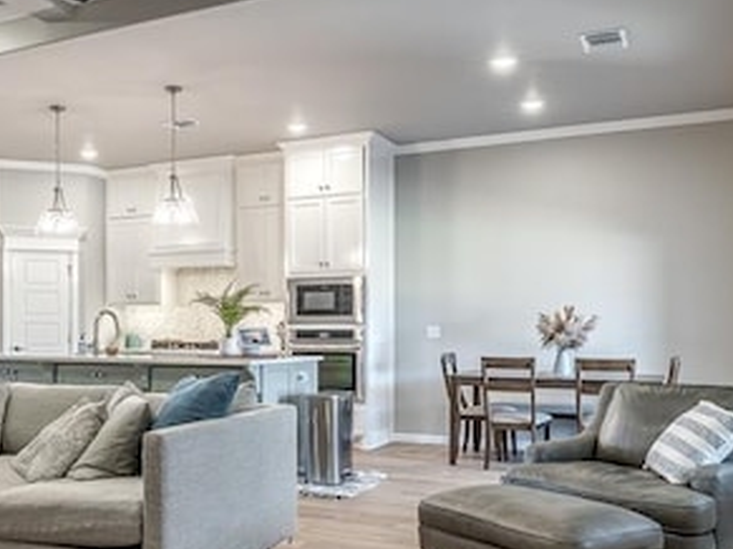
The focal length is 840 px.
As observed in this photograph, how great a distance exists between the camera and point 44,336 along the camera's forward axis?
27.4 ft

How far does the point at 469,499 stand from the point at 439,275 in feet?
15.7

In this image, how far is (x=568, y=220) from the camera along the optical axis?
774 centimetres

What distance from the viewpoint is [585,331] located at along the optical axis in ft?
24.0

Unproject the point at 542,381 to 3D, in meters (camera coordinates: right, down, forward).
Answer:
(1.29, 0.83, 6.63)

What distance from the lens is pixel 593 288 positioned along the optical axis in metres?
7.63

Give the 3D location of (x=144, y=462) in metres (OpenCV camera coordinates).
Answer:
(-0.76, 0.65, 2.78)

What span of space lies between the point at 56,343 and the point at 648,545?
683 centimetres

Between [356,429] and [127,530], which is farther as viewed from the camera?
[356,429]

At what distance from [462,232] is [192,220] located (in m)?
2.92

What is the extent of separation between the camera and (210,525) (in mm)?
3054

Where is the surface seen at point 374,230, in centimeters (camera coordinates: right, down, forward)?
(3, -37, 757)

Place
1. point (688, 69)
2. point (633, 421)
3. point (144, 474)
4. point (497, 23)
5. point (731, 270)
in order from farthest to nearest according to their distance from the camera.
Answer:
1. point (731, 270)
2. point (688, 69)
3. point (497, 23)
4. point (633, 421)
5. point (144, 474)

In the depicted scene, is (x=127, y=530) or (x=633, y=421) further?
(x=633, y=421)

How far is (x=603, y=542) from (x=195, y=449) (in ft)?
4.72

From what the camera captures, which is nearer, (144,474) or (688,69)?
(144,474)

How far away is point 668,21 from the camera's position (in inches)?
205

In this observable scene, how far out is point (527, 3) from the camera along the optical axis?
476cm

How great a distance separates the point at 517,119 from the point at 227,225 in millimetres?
2818

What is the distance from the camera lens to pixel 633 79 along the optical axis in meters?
6.38

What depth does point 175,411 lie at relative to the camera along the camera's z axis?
3.26 meters

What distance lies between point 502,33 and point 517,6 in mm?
448

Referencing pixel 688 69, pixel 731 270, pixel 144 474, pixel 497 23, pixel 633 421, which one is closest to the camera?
pixel 144 474
